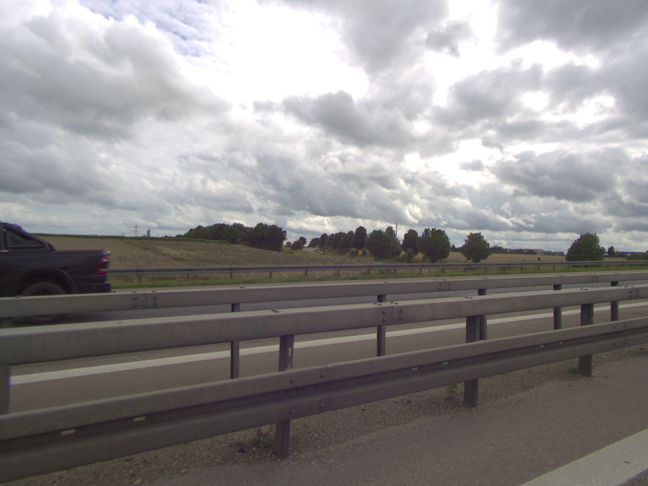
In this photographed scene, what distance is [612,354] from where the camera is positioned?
5.63m

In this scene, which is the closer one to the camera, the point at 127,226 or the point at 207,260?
the point at 127,226

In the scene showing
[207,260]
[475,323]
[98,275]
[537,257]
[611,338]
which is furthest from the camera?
[537,257]

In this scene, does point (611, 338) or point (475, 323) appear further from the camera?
point (475, 323)

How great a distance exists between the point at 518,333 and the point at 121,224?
837 cm

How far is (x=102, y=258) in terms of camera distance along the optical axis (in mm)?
8667

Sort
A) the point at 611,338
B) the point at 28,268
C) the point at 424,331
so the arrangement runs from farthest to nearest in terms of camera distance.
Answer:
the point at 28,268 → the point at 424,331 → the point at 611,338

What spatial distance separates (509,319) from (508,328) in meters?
1.05

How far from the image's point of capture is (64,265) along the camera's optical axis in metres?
8.28

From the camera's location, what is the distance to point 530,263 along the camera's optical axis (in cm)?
3134

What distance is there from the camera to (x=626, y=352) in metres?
5.76

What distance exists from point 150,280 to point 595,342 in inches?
326

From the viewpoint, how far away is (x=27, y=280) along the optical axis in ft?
26.1

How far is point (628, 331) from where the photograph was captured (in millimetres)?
4821

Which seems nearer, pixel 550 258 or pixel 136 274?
pixel 136 274

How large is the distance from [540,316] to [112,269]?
359 inches

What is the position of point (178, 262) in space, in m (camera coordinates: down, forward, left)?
(0.43, 9.53, 3.36)

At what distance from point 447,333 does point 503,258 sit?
2464 cm

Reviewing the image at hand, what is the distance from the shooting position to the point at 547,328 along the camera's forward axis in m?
7.34

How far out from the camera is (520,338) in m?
6.66

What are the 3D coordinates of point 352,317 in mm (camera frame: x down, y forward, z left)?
(555, 3181, -222)

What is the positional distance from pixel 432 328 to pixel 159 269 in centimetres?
620

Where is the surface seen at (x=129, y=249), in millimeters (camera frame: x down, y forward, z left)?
(132, 9160, 4316)
